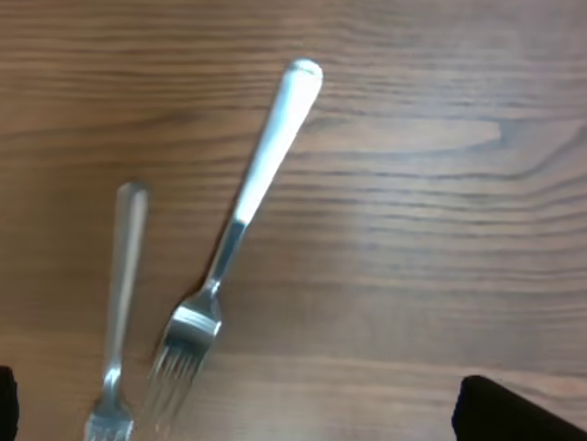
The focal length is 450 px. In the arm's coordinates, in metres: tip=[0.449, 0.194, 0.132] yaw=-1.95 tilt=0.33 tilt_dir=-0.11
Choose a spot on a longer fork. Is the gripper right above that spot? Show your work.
Longer fork: at (240, 236)
Going straight down, the gripper lands at: (260, 260)
Error right in the picture ≈ -0.010 m
Error up in the picture ≈ 0.012 m
Picture right, in the arm's axes = (cos(yaw), sin(yaw)) = (cos(-1.95), sin(-1.95)) = (-0.370, -0.929)
Picture up, in the arm's axes = (-sin(yaw), cos(yaw)) = (0.929, -0.370)
Move = error right · picture right + error up · picture up = -0.010 · (-0.370, -0.929) + 0.012 · (0.929, -0.370) = (0.015, 0.005) m
New position = tip + move = (0.449, 0.194) + (0.015, 0.005) = (0.464, 0.199) m
Distance to move = √(0.015² + 0.005²) = 0.016 m
Lined up (within 0.02 m)? 0.016 < 0.02, so yes
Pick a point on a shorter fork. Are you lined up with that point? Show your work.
Shorter fork: at (122, 312)
Going straight down, the gripper lands at: (260, 260)
Error right in the picture ≈ -0.073 m
Error up in the picture ≈ -0.031 m
Picture right, in the arm's axes = (cos(yaw), sin(yaw)) = (cos(-1.95), sin(-1.95)) = (-0.370, -0.929)
Picture up, in the arm's axes = (-sin(yaw), cos(yaw)) = (0.929, -0.370)
Move = error right · picture right + error up · picture up = -0.073 · (-0.370, -0.929) + (-0.031) · (0.929, -0.370) = (-0.002, 0.079) m
New position = tip + move = (0.449, 0.194) + (-0.002, 0.079) = (0.447, 0.273) m
Distance to move = √((-0.002)² + 0.079²) = 0.079 m
Lined up (within 0.02 m)? 0.079 ≥ 0.02, so no
